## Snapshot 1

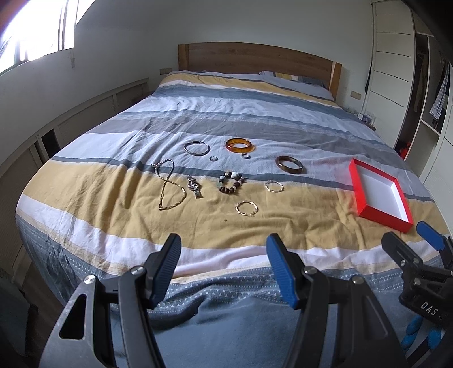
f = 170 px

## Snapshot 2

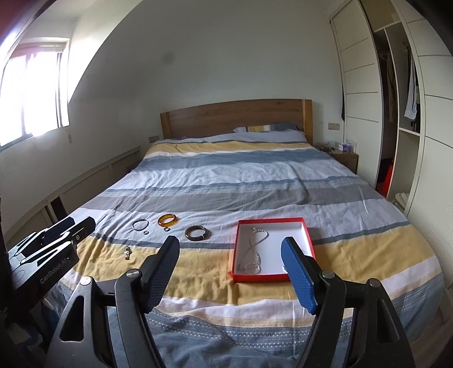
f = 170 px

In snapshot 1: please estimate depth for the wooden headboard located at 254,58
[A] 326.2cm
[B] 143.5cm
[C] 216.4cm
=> B
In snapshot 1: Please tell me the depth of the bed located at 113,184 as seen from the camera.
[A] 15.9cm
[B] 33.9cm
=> B
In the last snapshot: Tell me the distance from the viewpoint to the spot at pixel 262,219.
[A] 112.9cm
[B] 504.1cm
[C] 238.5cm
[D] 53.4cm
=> D
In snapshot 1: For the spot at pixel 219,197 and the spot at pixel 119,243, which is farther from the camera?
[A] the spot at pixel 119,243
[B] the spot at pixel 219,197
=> B
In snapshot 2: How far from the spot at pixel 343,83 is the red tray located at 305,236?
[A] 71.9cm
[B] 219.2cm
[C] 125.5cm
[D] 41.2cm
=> B
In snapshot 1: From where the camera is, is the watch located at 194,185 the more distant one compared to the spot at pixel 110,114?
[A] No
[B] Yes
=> A
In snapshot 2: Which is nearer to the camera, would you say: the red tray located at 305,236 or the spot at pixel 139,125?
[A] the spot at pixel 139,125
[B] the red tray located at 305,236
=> B
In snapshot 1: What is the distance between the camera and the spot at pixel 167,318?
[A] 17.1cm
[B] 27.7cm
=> A
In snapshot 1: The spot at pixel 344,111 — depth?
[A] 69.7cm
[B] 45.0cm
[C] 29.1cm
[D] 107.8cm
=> D
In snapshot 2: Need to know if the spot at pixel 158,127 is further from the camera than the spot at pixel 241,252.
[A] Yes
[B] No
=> A
